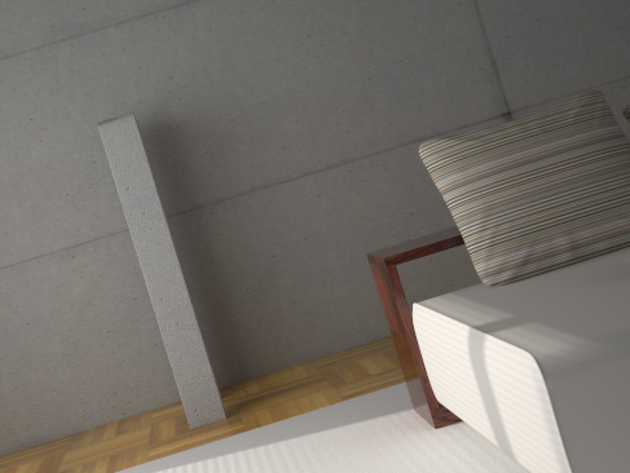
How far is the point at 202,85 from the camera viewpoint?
22.7 feet

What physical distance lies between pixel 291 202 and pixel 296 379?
3.63ft

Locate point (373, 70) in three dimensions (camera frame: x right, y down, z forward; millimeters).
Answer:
(354, -1020, 7039)

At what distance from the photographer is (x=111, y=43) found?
683 cm

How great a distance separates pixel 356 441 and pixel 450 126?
2803 mm

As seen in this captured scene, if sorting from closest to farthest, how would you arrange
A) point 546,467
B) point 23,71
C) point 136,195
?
point 546,467 → point 136,195 → point 23,71

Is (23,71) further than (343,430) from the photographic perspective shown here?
Yes

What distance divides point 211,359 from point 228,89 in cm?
165

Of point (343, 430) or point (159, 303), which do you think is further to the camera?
point (159, 303)

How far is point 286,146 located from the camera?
6988 mm

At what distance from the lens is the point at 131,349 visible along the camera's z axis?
22.7 feet

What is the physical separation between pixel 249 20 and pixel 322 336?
1.99 m

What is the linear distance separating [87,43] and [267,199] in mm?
1453

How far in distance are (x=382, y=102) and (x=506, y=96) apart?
77 centimetres

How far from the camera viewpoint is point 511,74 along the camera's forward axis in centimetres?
714

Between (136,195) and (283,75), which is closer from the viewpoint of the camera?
(136,195)

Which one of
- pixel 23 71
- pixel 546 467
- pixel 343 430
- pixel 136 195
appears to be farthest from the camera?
pixel 23 71

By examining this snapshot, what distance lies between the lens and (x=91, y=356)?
6.88 m

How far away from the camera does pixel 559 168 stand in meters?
4.50

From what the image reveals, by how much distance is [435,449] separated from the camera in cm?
442

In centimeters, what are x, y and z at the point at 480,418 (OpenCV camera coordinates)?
(54, 60, 391)

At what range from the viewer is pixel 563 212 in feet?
14.5

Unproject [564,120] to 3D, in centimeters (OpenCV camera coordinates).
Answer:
(98, -46, 464)
